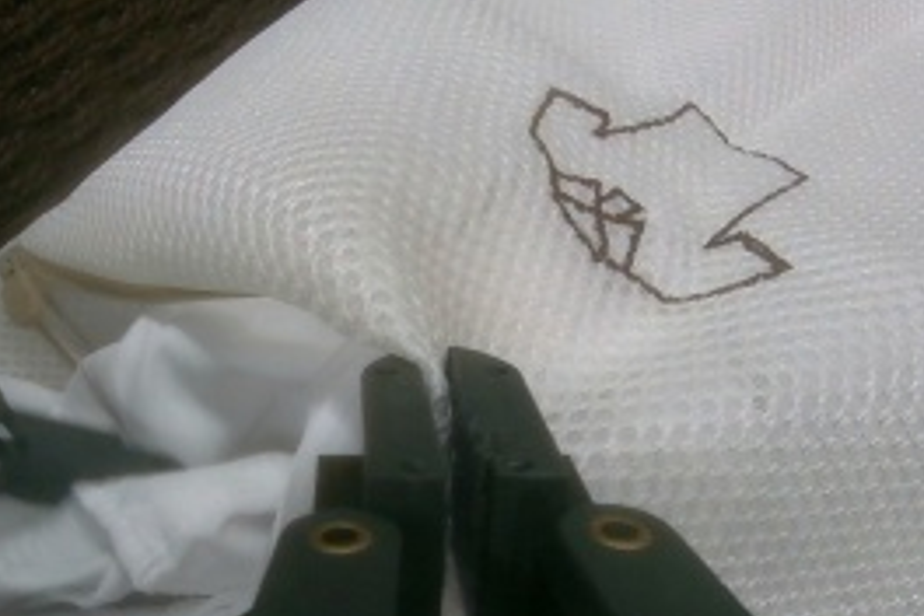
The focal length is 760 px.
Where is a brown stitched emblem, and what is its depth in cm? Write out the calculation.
Pixel: (656, 194)
Edges: (536, 116), (787, 270)
Apparent span = √((787 − 536)² + (270 − 116)²) = 294 px
True span ≈ 6.9 cm
Distance from the camera = focal length × true span ÷ apparent span = 760 × 6.9 ÷ 294 = 17.8 cm
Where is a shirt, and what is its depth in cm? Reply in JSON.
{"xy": [183, 432], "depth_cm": 15.6}
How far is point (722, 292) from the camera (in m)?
0.167
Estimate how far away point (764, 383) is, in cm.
13.8
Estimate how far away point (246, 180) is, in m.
0.146
